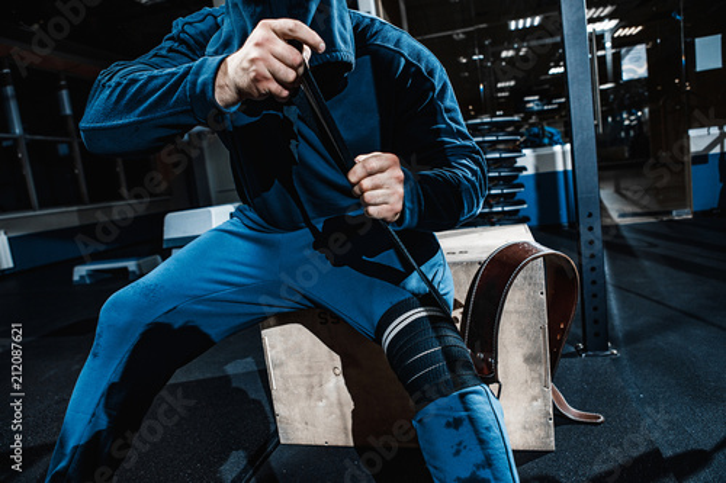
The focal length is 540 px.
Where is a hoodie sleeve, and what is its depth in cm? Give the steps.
Location: (434, 147)
Edge pixels: (413, 41), (449, 228)
Size in the image = sqrt((449 - 413)**2 + (228 - 41)**2) = 190 px
Actual size ~ 35.9 cm
Distance from the camera = focal length * actual size / size in the image = 540 * 35.9 / 190 = 102.0 cm
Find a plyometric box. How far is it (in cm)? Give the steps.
Location: (366, 385)
Edge pixels: (273, 396), (543, 329)
Size in the image = sqrt((543 - 273)**2 + (396 - 329)**2) = 278 px
Actual size ~ 69.2 cm
Distance from the camera = focal length * actual size / size in the image = 540 * 69.2 / 278 = 134.4 cm
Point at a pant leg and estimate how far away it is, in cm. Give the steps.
Location: (164, 338)
Edge pixels: (48, 480), (263, 234)
Size in the image = sqrt((263 - 48)**2 + (480 - 234)**2) = 327 px
Actual size ~ 59.5 cm
Distance from the camera = focal length * actual size / size in the image = 540 * 59.5 / 327 = 98.3 cm
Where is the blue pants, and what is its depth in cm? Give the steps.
Location: (240, 302)
Edge pixels: (96, 341), (484, 389)
Size in the image = sqrt((484 - 96)**2 + (389 - 341)**2) = 391 px
Actual size ~ 70.1 cm
Distance from the camera = focal length * actual size / size in the image = 540 * 70.1 / 391 = 96.8 cm
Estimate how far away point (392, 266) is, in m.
0.957
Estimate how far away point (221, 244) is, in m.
1.044
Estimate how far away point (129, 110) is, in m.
0.854
